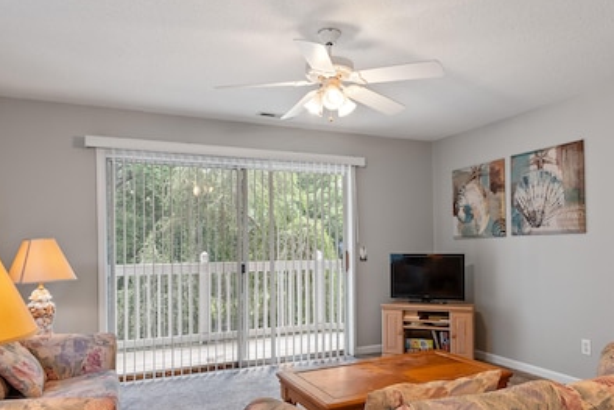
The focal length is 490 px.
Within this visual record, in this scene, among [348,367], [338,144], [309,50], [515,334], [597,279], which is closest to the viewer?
[309,50]

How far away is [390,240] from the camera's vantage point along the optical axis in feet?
17.4

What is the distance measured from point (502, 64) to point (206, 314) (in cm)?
322

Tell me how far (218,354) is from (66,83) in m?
2.58

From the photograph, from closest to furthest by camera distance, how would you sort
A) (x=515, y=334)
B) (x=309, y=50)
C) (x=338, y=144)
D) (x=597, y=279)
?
(x=309, y=50) < (x=597, y=279) < (x=515, y=334) < (x=338, y=144)

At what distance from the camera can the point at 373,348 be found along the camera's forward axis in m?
5.14

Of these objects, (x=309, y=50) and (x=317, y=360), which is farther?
(x=317, y=360)

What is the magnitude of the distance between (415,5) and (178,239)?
2920 mm

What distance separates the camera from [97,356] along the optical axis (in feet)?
9.68

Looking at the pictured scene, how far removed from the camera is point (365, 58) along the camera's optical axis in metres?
3.08

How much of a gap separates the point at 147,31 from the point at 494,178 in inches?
130

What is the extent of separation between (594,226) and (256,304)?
301 cm

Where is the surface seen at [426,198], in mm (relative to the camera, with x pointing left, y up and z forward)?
(-1371, 62, 5488)

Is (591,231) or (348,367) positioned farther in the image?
(591,231)

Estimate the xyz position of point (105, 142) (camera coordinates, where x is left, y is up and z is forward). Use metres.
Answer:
(1.66, 0.50, 4.22)

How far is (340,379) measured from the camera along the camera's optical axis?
2649 millimetres

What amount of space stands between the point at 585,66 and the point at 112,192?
3757mm

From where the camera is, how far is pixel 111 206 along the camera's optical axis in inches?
169

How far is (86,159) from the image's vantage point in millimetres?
4260

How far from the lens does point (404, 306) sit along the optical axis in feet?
15.3

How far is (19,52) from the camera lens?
3.15m

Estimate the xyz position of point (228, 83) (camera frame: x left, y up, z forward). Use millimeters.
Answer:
(555, 865, 3629)

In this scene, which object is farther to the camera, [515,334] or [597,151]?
[515,334]
